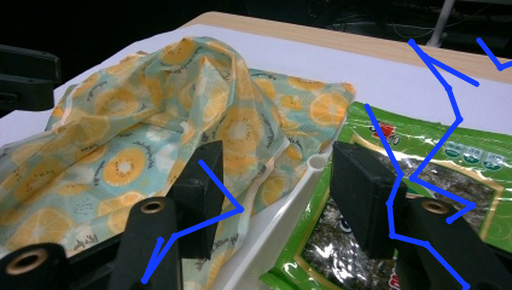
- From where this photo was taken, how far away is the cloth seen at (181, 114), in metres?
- The distance from the camera to the cloth seen at (181, 114) is 0.295 m.
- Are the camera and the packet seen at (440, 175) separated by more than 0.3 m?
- No.
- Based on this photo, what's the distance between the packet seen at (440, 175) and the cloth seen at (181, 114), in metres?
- A straight line from the packet seen at (440, 175) to the cloth seen at (181, 114) would be 0.245 m long.
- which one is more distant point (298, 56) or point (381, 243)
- Between point (298, 56) and point (381, 243), the object deeper in the scene is point (298, 56).
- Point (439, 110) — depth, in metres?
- The distance between the camera and point (439, 110) comes out to 0.271 m.
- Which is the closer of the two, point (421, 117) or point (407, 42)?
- The nearer to the camera, of point (421, 117) and point (407, 42), is point (421, 117).
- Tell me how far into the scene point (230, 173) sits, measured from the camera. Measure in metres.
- The picture puts point (230, 173) at a depth of 0.188 m.
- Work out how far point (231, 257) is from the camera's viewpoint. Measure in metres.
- The estimated depth of point (231, 257) from the camera is 0.197 m.
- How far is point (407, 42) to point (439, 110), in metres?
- From point (407, 42) to point (439, 110) it is 1.506 m.
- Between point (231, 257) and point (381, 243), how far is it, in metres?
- distance from point (381, 243) to point (231, 257) is roughly 0.146 m
